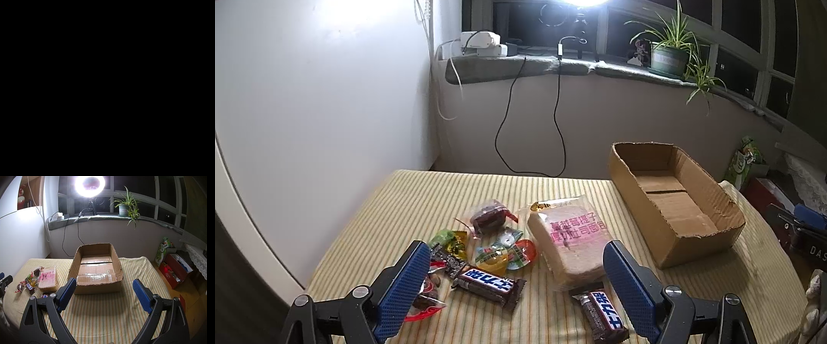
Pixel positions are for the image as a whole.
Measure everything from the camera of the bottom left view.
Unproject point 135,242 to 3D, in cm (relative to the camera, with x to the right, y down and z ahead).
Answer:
(29.7, -14.2, 69.7)

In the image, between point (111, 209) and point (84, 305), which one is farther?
point (111, 209)

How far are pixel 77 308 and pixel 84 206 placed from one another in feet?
4.87

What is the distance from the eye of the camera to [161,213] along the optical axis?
3.702 ft

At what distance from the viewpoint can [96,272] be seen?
0.33m

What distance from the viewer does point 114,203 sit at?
1.13m

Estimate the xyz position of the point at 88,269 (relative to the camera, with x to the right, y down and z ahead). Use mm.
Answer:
(-71, 55, 348)

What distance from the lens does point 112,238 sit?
0.68 meters

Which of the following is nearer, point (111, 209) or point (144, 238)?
point (144, 238)

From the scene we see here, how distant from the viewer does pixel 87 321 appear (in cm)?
16.4

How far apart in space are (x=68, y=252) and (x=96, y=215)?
0.44 metres

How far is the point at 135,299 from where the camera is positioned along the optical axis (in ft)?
0.73

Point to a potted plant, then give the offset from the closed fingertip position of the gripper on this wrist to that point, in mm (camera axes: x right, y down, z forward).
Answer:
[127,207], offset (201, -468, 430)

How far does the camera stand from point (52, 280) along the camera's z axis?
24.3 cm

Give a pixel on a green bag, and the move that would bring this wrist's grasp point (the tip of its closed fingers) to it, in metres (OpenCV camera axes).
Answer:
(162, 252), offset (0.605, -0.091, 0.527)

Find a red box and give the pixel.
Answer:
(175, 271)

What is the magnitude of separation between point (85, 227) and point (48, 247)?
18.47 inches

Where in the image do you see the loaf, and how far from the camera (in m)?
[48, 278], 0.246 m

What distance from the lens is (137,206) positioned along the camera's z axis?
51.8cm

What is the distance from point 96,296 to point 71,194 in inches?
60.49

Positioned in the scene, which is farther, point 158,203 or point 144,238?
point 158,203
